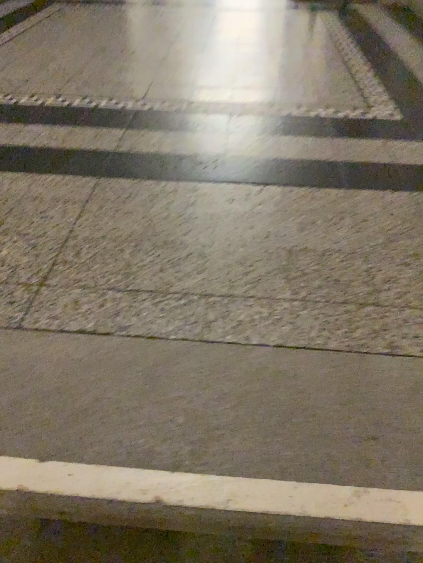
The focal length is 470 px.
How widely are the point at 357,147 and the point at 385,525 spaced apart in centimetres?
140

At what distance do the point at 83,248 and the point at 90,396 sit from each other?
0.50 m

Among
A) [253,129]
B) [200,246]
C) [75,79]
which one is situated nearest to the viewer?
[200,246]

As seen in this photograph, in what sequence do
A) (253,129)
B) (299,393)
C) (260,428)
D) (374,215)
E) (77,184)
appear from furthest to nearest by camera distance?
1. (253,129)
2. (77,184)
3. (374,215)
4. (299,393)
5. (260,428)

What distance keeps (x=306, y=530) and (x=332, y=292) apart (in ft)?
1.78

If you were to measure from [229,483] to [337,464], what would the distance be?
192 mm

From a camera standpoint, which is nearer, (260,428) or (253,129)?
(260,428)

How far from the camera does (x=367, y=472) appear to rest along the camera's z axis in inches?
30.6

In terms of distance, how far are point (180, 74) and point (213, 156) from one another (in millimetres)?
1037

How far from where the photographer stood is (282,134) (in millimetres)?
1869

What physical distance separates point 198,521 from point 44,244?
33.1 inches

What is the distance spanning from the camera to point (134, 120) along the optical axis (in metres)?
1.98

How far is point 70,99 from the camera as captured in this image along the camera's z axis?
219 cm

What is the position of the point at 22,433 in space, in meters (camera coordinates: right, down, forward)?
(-0.33, 0.28, 0.82)

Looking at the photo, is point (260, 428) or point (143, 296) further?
point (143, 296)

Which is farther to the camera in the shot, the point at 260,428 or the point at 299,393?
the point at 299,393

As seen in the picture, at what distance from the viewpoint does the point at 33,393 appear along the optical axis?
88cm

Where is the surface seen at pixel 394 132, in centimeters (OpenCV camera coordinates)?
(75, -58, 190)

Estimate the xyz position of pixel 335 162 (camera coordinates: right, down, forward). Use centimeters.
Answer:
(44, -40, 167)

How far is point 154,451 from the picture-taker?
0.79 m

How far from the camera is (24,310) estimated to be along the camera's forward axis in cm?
108

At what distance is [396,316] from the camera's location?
1054 millimetres

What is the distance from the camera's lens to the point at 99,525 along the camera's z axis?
2.67 feet
